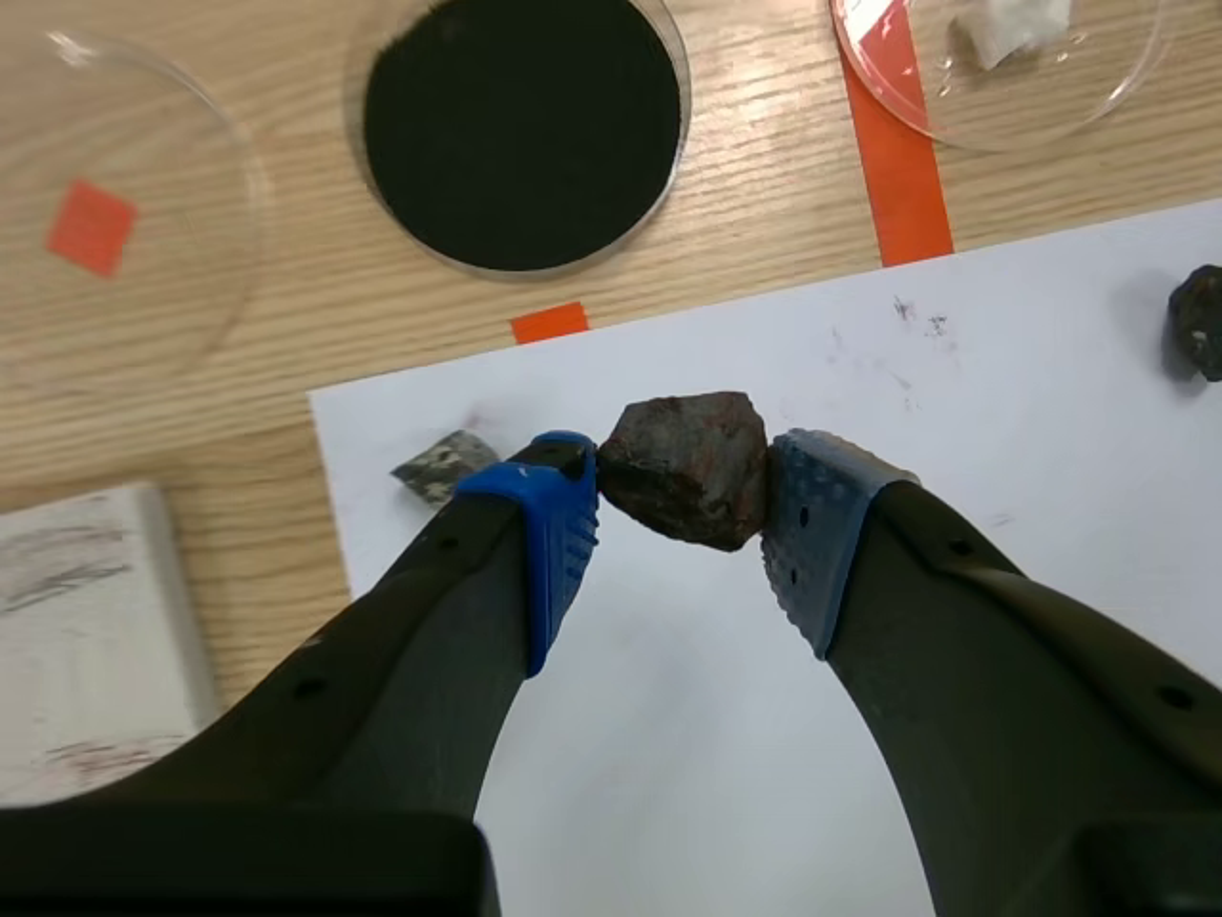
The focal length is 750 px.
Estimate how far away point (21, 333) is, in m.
0.20
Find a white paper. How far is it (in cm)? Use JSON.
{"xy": [993, 480], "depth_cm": 20.6}
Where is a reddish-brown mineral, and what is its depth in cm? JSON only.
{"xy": [688, 469], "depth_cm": 13.2}
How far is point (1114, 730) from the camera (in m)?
0.07
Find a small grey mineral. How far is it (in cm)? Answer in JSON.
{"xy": [449, 465], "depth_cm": 18.1}
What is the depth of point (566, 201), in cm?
19.9
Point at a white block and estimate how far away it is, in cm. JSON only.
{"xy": [86, 640], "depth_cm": 19.0}
